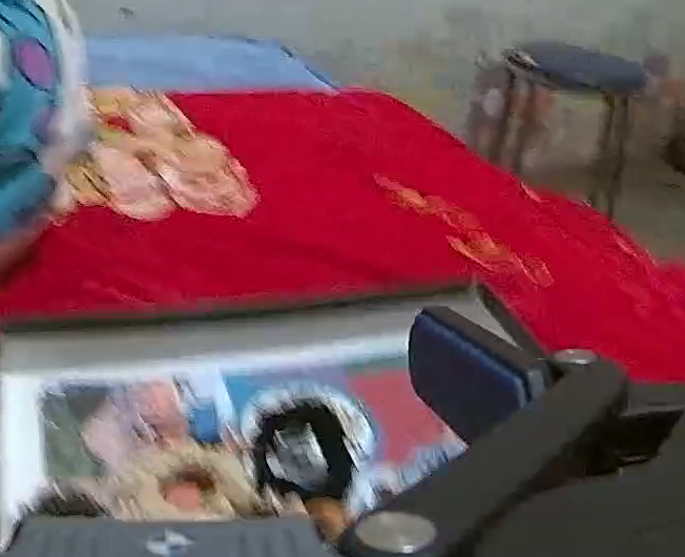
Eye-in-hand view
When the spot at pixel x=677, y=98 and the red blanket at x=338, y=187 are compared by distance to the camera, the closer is the red blanket at x=338, y=187.
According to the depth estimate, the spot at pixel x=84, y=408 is 42.1 centimetres from the camera.
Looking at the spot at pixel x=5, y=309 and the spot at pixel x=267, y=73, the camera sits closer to the spot at pixel x=5, y=309.
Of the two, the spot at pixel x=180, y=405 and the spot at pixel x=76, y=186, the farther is the spot at pixel x=76, y=186.
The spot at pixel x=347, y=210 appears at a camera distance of 68.0 centimetres.
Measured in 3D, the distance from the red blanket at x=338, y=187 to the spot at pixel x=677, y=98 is 198.0 centimetres.
